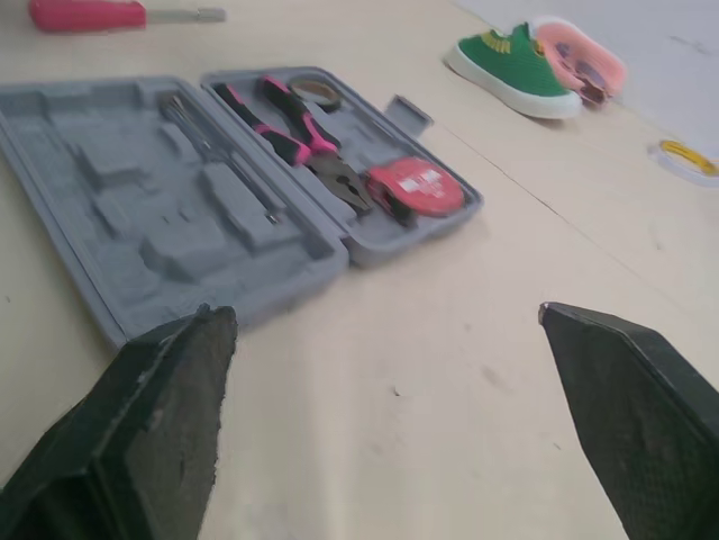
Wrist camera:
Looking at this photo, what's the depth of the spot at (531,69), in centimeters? 50.4
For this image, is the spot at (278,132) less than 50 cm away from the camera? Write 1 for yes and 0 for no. 1
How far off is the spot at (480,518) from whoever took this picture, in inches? 6.2
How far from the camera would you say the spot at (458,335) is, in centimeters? 21.7
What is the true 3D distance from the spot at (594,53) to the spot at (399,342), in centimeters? 61.0
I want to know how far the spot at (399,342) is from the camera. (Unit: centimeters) 20.6
